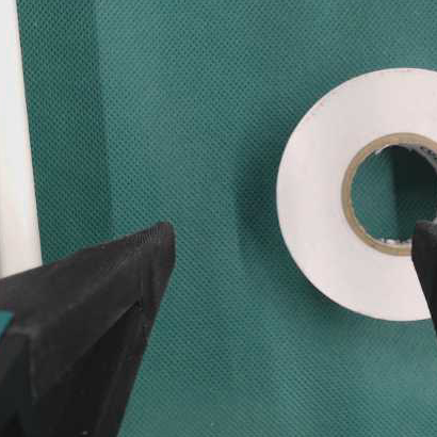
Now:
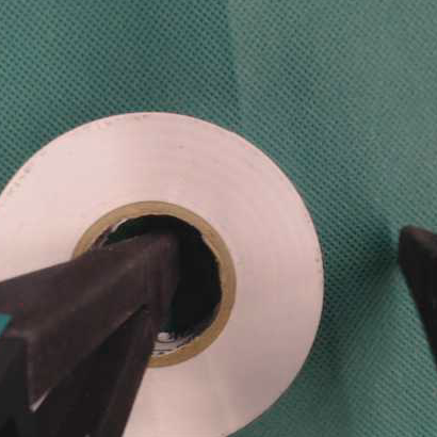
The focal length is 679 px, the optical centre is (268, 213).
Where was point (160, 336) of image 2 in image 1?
[388, 241]
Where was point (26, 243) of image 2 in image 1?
[316, 157]
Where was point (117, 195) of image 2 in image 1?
[384, 127]
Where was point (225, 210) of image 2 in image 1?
out of view
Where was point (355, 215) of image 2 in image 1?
out of view
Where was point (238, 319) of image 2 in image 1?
out of view
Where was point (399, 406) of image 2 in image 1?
out of view
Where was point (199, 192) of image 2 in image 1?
out of view
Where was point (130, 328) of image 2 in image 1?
on the gripper
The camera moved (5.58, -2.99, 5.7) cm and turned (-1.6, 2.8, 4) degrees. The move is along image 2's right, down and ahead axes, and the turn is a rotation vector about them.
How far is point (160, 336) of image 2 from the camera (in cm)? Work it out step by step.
Match in image 1: (388, 241)
Lens distortion: small
Corrected for the turn = (388, 241) rotated by (1.6, -2.8, -4) degrees = (355, 215)
Parallax in x = 355 - 160 = 195 px
Pixels from centre = 355 - 268 = 87 px
Depth = (focal length * move right - pixels from centre * move ahead) / parallax = (679 * 5.58 - 87 * 5.7) / 195 = (3788.82 - 495.9) / 195 = 3292.92 / 195 = 16.9 cm
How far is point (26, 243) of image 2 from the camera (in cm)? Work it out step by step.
Match in image 1: (316, 157)
Lens distortion: small
Corrected for the turn = (316, 157) rotated by (1.6, -2.8, -4) degrees = (278, 136)
Parallax in x = 278 - 26 = 252 px
Pixels from centre = 278 - 268 = 10 px
Depth = (focal length * move right - pixels from centre * move ahead) / parallax = (679 * 5.58 - 10 * 5.7) / 252 = (3788.82 - 57) / 252 = 3731.82 / 252 = 14.8 cm
